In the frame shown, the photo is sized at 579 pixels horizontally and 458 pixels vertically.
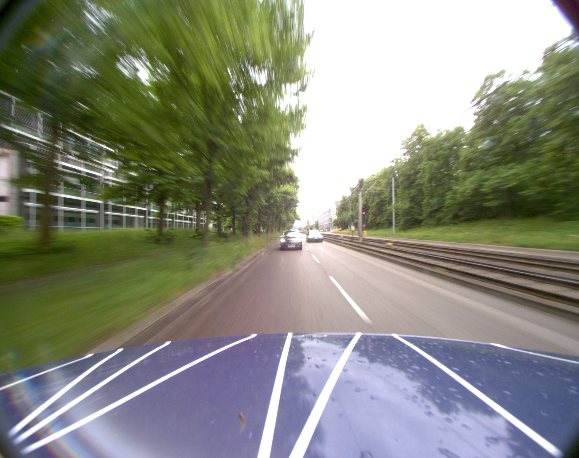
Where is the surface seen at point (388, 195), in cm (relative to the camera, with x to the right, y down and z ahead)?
(2091, -767, 4329)

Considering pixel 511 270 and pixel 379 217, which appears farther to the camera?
pixel 379 217

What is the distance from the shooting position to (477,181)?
21.7 metres

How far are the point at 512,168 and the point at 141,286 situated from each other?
31.0 meters

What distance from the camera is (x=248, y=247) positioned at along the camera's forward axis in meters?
11.9

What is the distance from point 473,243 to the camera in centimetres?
2044

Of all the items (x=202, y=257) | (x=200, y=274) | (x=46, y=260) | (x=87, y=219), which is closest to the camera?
(x=200, y=274)

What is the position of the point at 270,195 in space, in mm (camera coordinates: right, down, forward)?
(-2004, -3580, 20287)

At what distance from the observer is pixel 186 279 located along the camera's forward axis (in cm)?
547

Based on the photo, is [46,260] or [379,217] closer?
[46,260]

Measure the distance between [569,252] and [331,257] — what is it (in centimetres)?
1578

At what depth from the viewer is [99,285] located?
13.9ft

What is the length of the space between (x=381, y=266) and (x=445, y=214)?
27.4 m

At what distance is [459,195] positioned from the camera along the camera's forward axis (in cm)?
2545

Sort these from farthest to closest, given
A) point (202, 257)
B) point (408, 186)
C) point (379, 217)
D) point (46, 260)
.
point (379, 217) > point (408, 186) > point (46, 260) > point (202, 257)

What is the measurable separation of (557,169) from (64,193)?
33478 mm

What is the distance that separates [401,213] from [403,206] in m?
1.32

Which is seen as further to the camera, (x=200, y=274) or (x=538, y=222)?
(x=538, y=222)

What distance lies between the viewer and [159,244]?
48.5 feet

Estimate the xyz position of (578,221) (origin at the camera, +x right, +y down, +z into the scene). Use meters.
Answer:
(22.66, -0.77, 15.98)

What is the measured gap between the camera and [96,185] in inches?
372

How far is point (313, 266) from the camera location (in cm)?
896

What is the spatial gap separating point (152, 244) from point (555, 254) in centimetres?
2667
